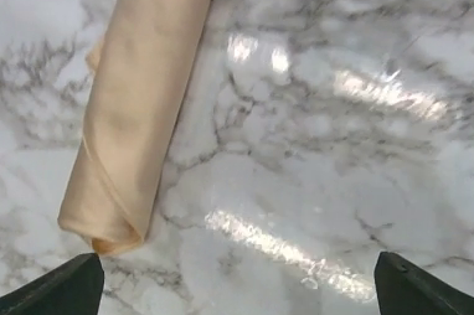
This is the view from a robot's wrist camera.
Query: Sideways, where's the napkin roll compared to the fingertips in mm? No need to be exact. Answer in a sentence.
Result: The off-center distance of the napkin roll from the gripper centerline is 49 millimeters left.
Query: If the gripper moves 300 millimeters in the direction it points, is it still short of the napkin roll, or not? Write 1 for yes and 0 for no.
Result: 0
